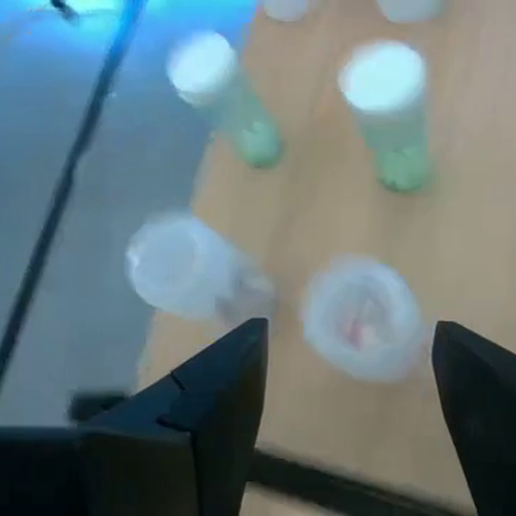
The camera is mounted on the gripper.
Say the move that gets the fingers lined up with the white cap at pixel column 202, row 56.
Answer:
Left: 2.1 inches; up: 2.7 inches
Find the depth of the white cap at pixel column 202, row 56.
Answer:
Around 7.0 inches
